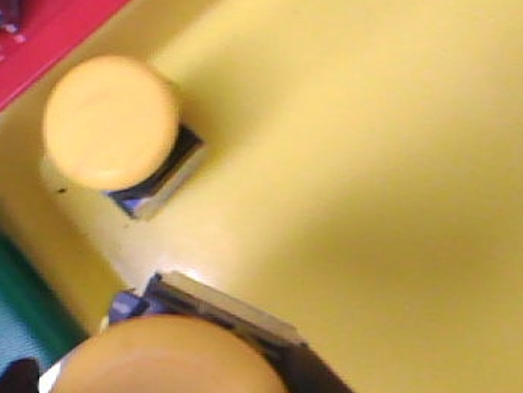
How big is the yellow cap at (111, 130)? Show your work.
Actual span ≈ 3.8 cm
Opposite edges: (111, 56), (111, 189)
Span in the image = 189 − 56 = 133 px
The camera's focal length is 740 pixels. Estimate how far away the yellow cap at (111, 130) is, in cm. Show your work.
Distance = focal length × actual span ÷ span in the image = 740 × 3.8 ÷ 133 = 21.1 cm
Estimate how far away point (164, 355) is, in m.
0.102
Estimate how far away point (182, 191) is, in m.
0.279
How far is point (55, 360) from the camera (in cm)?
21.0
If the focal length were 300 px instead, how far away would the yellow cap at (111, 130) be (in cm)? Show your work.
Distance = focal length × actual span ÷ span in the image = 300 × 3.8 ÷ 133 = 8.6 cm
